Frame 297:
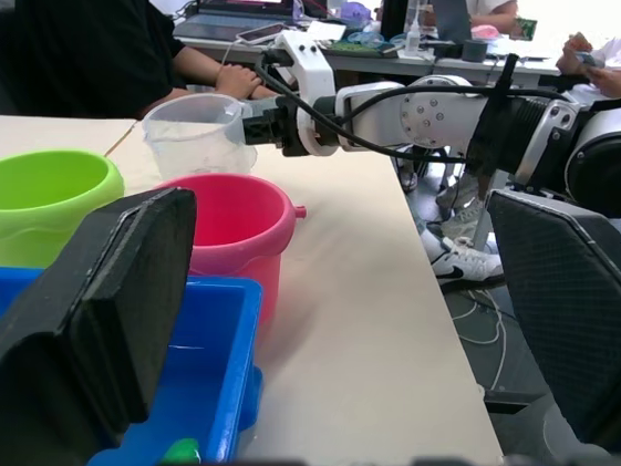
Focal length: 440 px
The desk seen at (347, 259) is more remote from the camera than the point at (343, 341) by 7.6 cm.
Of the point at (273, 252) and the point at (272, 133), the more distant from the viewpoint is the point at (272, 133).
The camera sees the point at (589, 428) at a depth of 6.7 cm.
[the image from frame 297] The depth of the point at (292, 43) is 39.5 cm.
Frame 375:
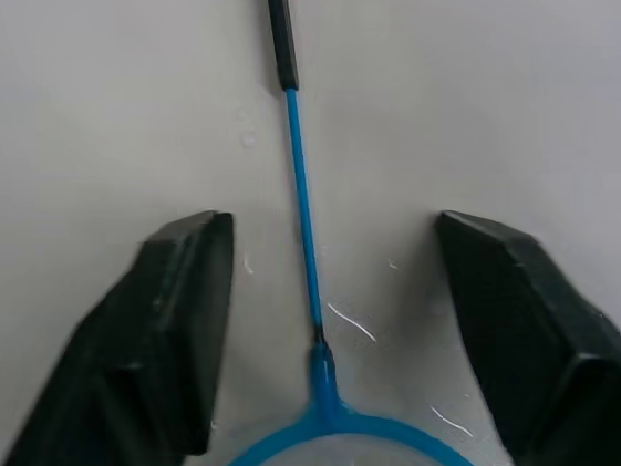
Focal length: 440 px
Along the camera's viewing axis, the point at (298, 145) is 9.7 cm out.
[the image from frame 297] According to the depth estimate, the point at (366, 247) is 41.5 cm from the camera.
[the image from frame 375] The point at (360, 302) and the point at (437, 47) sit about 6.1 cm from each other.
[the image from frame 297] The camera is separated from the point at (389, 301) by 36.2 cm.
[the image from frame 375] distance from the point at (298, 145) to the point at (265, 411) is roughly 6.1 cm
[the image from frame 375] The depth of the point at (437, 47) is 9.7 cm.
